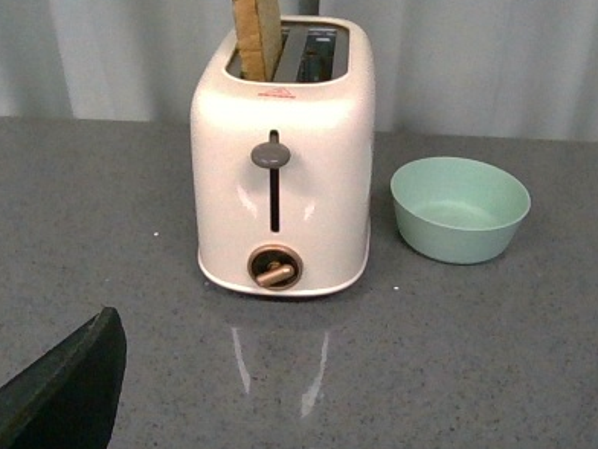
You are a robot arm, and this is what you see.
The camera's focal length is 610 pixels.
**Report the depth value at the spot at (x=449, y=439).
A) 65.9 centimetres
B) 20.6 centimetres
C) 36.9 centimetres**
C)

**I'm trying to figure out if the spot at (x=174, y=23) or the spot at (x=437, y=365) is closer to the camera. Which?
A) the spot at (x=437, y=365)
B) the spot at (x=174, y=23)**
A)

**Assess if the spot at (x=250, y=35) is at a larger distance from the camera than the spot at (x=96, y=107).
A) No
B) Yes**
A)

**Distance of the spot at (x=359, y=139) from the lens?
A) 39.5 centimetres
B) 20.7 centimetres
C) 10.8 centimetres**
A)

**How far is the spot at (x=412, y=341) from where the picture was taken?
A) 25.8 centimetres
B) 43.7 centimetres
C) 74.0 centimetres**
B)

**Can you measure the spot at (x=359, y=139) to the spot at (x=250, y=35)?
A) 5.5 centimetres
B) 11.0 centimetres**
B)

